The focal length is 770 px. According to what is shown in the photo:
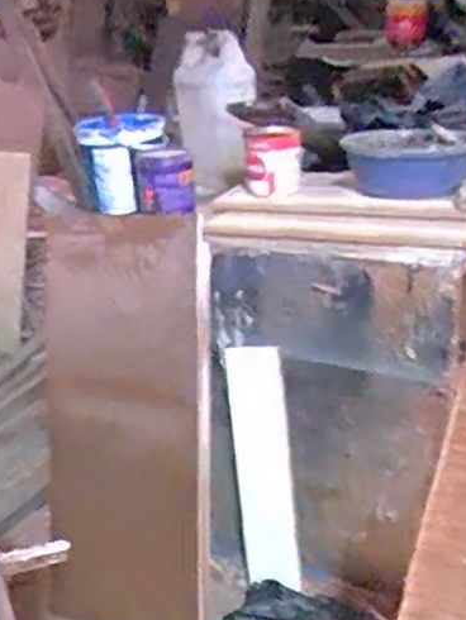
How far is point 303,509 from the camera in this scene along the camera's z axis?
5.246ft

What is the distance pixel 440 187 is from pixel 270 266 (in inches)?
14.92

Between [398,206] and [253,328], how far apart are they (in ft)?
1.174

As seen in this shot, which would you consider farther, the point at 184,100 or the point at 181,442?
the point at 184,100

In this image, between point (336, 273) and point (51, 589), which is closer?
point (336, 273)

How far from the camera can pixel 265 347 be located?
1.484 metres

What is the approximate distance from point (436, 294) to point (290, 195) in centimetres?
38.3

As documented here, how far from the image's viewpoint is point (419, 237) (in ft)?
4.734

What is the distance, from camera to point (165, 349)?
1467 millimetres

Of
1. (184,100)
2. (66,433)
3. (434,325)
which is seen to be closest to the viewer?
(434,325)

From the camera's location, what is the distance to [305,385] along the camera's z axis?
147.1cm

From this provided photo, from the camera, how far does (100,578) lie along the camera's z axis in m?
1.526

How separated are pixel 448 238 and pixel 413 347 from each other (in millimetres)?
214

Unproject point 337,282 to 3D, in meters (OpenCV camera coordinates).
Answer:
(0.180, -0.046, 1.343)

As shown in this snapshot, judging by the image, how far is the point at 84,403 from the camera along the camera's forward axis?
159.7 cm

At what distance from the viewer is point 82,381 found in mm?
1610

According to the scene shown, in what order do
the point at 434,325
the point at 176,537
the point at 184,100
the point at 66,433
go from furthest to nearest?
the point at 184,100
the point at 66,433
the point at 176,537
the point at 434,325

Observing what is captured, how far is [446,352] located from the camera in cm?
128.1

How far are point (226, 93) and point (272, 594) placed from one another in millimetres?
1055

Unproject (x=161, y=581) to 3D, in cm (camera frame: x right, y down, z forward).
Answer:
(-13.9, 52.7, 146.4)

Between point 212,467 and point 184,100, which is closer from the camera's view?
point 212,467

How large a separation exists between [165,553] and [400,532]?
0.457 meters

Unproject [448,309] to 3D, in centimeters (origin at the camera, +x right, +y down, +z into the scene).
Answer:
(35.6, 0.0, 128.6)
